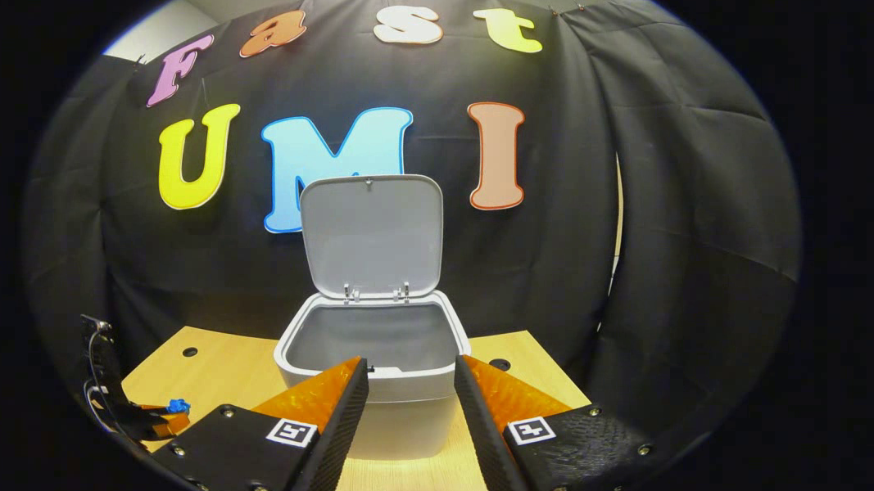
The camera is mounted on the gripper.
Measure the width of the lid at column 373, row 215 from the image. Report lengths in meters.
0.194 m.
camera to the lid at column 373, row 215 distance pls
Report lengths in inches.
13.5 in.
